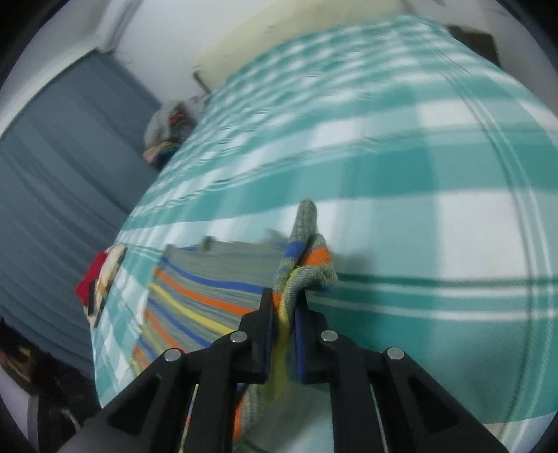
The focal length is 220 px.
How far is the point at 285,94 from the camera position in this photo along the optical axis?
662 mm

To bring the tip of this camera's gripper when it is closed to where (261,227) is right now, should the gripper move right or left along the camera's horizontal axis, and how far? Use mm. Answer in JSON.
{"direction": "left", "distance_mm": 25}

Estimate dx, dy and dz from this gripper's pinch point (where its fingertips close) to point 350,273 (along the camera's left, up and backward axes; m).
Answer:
(-0.055, 0.009, -0.036)

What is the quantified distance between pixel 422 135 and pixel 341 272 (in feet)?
0.597

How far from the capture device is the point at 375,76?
34.5cm

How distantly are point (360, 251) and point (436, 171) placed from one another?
109mm

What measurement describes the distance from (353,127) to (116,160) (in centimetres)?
217.2

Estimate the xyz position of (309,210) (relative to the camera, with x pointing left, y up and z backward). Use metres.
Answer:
(-0.020, 0.020, -0.144)

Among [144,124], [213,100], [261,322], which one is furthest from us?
[144,124]

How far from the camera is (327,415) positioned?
0.110 meters

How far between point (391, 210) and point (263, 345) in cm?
15.4

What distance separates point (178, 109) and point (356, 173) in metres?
2.359

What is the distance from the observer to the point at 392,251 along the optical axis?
0.152 meters

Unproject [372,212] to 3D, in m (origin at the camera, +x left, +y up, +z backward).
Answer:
(-0.082, 0.024, -0.179)

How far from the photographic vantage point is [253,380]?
2.50 inches

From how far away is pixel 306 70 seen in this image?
0.741m

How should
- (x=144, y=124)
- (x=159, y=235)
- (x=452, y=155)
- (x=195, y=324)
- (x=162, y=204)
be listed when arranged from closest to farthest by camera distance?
(x=452, y=155) → (x=195, y=324) → (x=159, y=235) → (x=162, y=204) → (x=144, y=124)

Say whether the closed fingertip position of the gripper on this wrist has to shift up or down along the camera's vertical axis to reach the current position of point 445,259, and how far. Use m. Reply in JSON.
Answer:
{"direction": "up", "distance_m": 0.022}

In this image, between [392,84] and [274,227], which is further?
[392,84]

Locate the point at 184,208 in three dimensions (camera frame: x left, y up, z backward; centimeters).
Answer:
(23.9, 7.8, -49.2)

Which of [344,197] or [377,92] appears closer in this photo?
[344,197]

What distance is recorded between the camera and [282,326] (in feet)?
0.324

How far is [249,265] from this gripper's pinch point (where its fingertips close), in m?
0.110

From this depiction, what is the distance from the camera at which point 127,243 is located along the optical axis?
2.585 ft

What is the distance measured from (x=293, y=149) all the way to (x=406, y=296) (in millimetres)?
269

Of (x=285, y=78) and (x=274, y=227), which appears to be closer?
(x=274, y=227)

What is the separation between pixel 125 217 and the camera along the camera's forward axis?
165.7 cm
